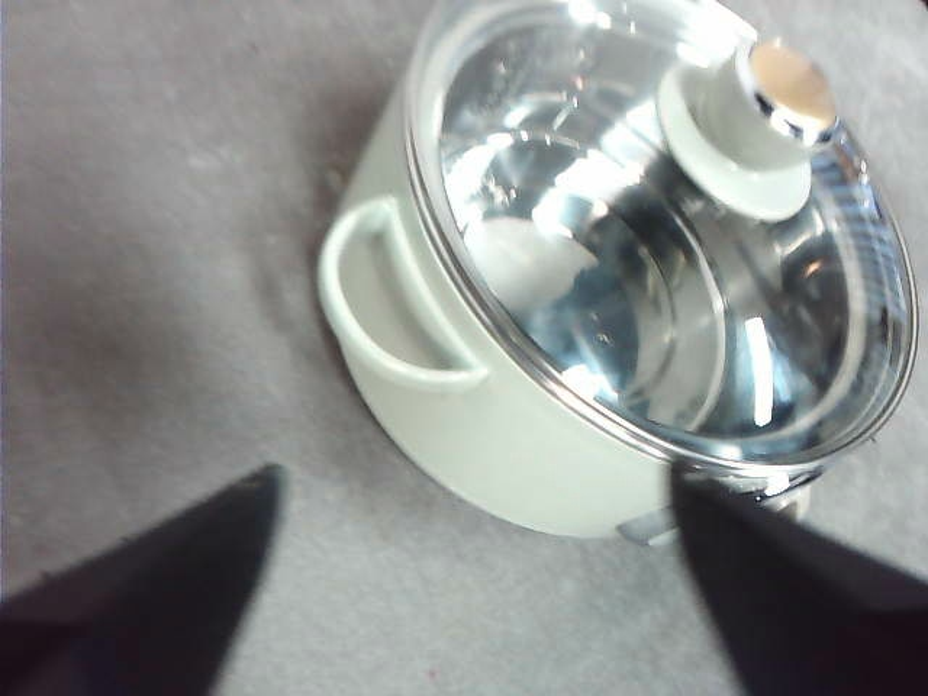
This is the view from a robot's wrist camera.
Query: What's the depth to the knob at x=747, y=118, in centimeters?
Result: I'd estimate 21.2 centimeters.
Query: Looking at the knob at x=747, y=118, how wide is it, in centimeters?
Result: Maybe 5.4 centimeters.
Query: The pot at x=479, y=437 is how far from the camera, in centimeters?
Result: About 24.4 centimeters from the camera.
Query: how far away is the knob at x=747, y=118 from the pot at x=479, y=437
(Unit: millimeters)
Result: The distance is about 141 millimeters.
